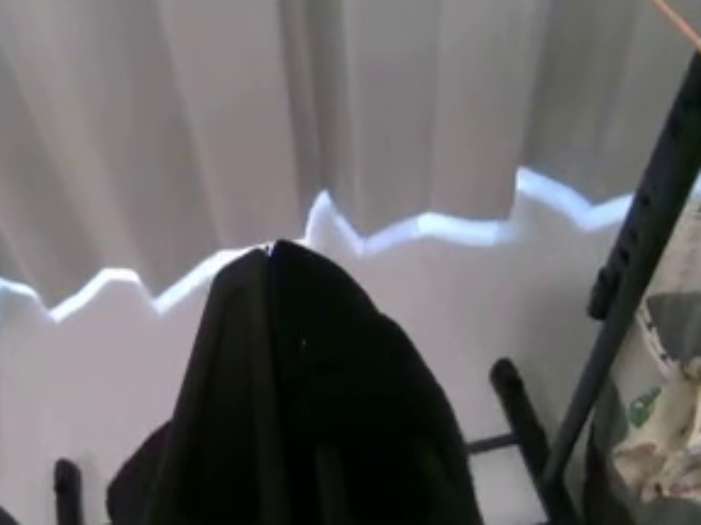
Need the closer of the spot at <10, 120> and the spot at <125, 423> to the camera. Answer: the spot at <10, 120>
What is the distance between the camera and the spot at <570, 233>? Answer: approximately 1.48 m
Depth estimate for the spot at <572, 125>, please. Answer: approximately 1.32 m
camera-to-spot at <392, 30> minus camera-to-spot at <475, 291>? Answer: approximately -0.38 m
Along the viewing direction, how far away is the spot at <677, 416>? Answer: approximately 0.76 m
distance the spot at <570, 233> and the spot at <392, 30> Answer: approximately 0.61 m
